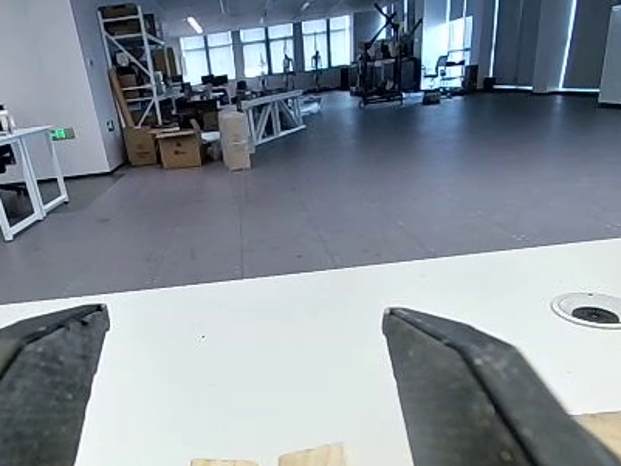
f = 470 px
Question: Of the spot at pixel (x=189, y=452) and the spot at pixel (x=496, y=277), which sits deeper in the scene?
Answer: The spot at pixel (x=496, y=277).

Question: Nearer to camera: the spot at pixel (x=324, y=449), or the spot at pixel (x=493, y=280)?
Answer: The spot at pixel (x=324, y=449).

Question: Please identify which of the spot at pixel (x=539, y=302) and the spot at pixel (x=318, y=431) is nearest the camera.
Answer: The spot at pixel (x=318, y=431).

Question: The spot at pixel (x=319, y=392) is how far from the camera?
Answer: 0.304 m.

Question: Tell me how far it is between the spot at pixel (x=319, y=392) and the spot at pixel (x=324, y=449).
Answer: 0.077 m.

